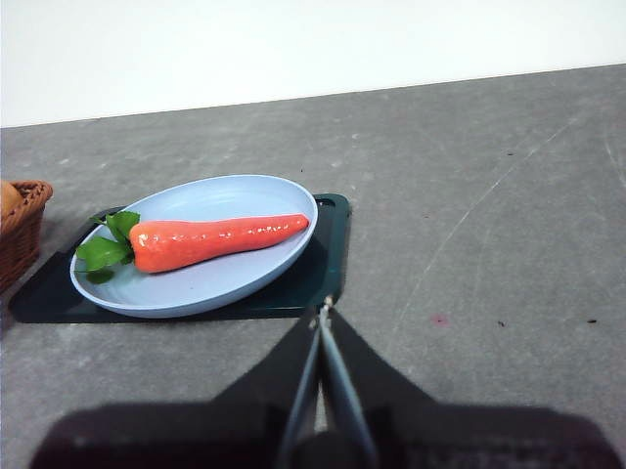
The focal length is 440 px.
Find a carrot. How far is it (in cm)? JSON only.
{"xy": [166, 244], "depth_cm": 33.7}
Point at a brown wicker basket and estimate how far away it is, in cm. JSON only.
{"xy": [21, 227], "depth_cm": 37.3}
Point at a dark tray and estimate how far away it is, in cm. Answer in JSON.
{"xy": [49, 298], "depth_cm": 35.6}
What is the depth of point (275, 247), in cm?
36.4
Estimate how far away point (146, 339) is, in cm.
30.8
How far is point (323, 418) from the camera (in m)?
0.24
